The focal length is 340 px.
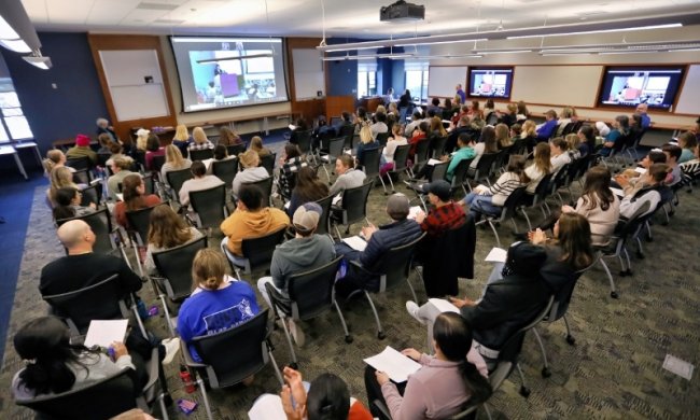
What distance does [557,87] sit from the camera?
37.3 feet

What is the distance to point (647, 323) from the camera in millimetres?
3139

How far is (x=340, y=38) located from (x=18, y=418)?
14.8 meters

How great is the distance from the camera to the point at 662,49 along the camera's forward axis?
701 centimetres

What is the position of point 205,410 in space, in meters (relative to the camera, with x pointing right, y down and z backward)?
(-1.02, 1.41, -2.39)

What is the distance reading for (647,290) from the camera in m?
3.59

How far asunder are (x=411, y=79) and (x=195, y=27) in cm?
1152

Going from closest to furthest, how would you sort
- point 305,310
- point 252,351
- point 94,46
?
point 252,351 → point 305,310 → point 94,46

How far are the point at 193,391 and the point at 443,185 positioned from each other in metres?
2.55

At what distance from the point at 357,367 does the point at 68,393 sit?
1.85m

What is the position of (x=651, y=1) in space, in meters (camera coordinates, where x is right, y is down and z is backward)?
(5.22, -3.61, -5.89)

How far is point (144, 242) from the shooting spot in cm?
371

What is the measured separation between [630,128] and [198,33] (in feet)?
37.0

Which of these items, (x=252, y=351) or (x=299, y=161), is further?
(x=299, y=161)

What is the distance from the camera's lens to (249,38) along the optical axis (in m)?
11.1

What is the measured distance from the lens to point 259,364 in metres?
2.19

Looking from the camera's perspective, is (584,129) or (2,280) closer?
(2,280)

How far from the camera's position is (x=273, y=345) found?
2938 mm

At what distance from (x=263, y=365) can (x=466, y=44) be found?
1466 cm

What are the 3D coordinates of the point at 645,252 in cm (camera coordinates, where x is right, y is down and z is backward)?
(372, 54, -428)

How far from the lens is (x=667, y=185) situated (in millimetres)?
4082

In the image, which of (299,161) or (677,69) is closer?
(299,161)

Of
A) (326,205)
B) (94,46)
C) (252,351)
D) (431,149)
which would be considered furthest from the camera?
(94,46)
